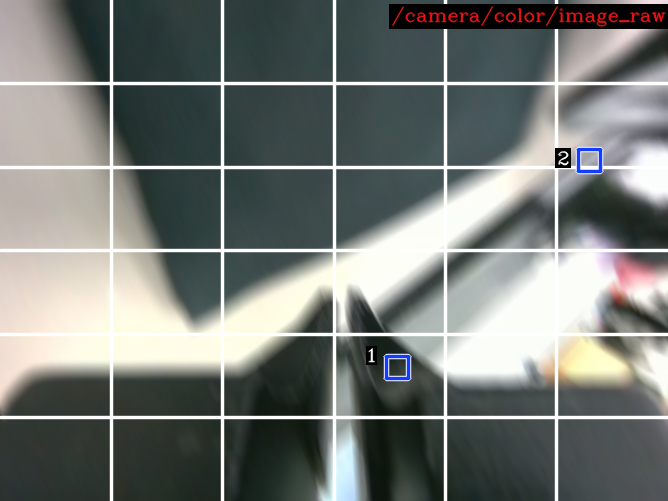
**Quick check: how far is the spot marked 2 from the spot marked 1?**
The distance is about 0.449 meters.

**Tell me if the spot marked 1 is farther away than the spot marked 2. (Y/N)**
N.

